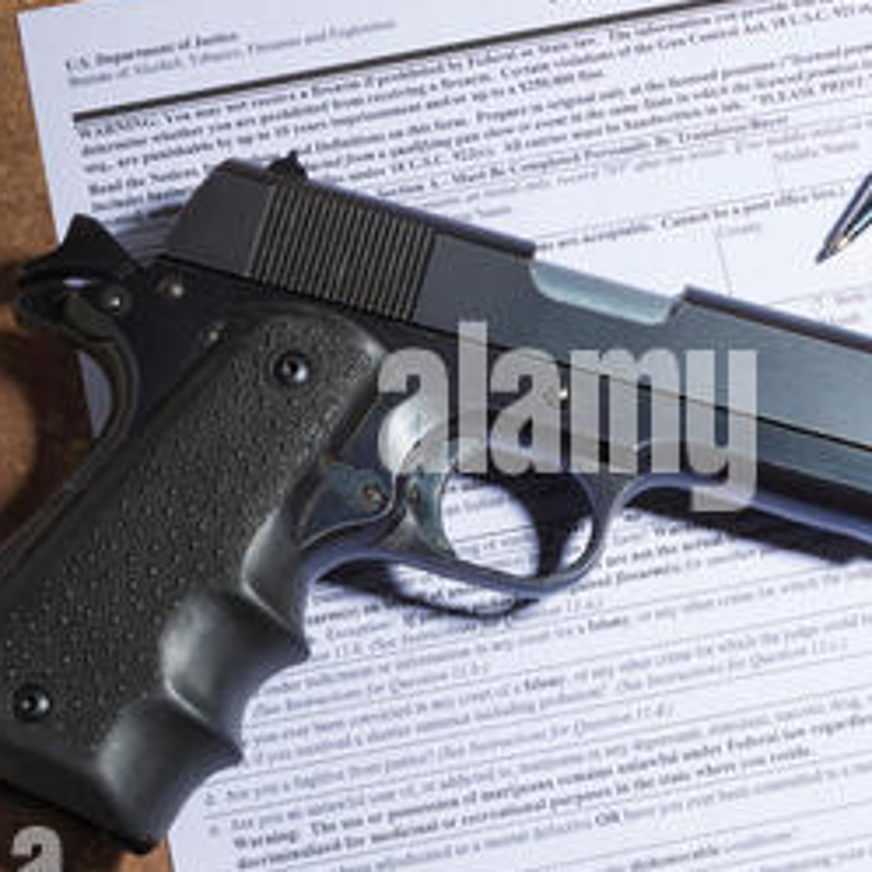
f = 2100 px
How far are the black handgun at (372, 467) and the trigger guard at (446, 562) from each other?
Approx. 27 mm

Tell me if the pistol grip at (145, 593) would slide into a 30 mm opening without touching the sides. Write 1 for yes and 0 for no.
0

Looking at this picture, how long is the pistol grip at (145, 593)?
Approx. 103 mm

